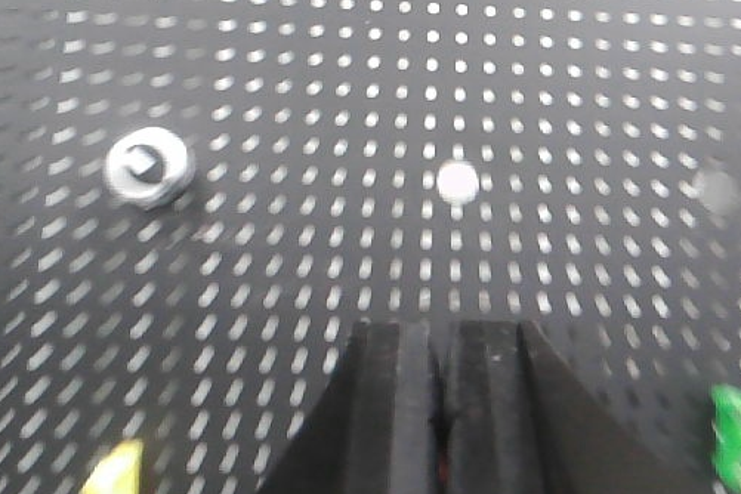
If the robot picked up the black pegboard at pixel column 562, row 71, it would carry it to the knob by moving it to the left in the frame.
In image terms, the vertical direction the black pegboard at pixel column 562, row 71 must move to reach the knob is down.
